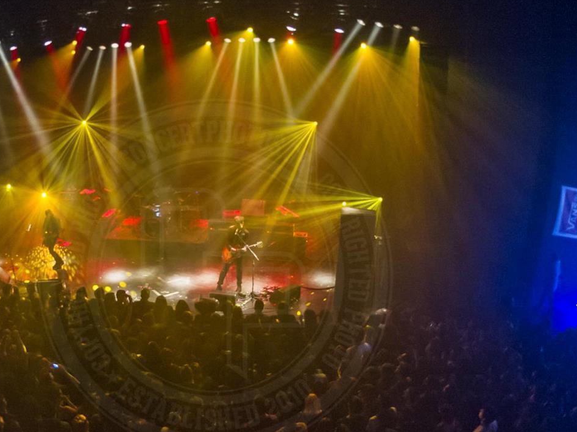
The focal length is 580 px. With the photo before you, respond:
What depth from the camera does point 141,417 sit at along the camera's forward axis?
534 cm

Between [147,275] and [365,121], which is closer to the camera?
[147,275]

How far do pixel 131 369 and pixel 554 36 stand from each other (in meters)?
8.96

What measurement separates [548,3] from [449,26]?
1431mm

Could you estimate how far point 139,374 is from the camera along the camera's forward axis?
237 inches

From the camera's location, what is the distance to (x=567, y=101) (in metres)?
11.1

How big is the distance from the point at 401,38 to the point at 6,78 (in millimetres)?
11643

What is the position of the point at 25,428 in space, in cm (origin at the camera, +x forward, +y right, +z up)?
(480, -237, -191)

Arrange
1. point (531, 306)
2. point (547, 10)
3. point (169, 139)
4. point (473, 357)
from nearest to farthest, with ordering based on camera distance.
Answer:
point (473, 357) < point (547, 10) < point (531, 306) < point (169, 139)

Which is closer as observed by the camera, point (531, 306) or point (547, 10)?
point (547, 10)

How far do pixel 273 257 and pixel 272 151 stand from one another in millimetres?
5608

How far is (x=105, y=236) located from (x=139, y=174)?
5.10 meters

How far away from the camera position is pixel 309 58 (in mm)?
17956

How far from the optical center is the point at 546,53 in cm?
1112

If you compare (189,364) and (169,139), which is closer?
(189,364)

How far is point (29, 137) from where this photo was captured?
1820cm

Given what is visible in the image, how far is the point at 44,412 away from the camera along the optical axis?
199 inches

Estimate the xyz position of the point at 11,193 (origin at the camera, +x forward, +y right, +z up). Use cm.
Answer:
(1758, -880, 72)

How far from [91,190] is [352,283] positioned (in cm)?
1049

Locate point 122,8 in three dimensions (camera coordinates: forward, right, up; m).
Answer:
(11.01, -3.16, 3.86)

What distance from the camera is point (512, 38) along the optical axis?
11.3m

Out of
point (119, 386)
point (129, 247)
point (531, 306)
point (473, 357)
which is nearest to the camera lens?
point (119, 386)

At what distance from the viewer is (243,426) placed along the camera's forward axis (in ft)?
17.6
